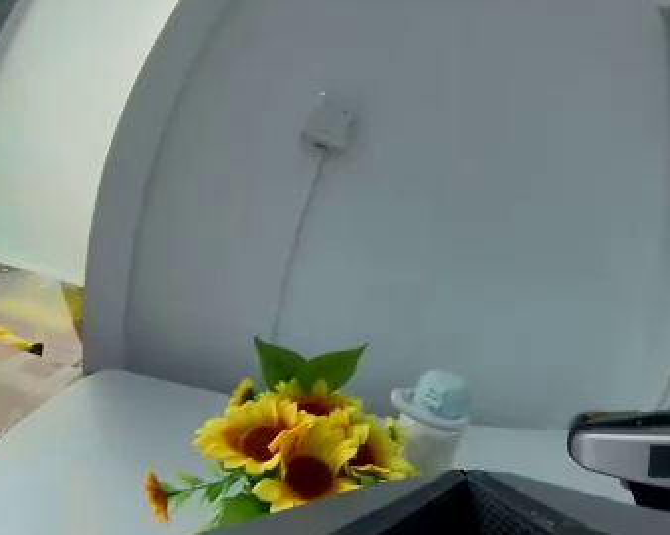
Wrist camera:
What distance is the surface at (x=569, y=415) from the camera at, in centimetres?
72.3 centimetres
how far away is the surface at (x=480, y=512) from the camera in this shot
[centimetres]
6.9 centimetres
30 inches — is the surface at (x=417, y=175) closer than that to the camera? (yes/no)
Yes
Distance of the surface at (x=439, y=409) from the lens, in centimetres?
28.6 centimetres
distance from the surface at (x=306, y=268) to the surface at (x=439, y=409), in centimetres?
38.2 centimetres
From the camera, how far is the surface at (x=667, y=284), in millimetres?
721 millimetres
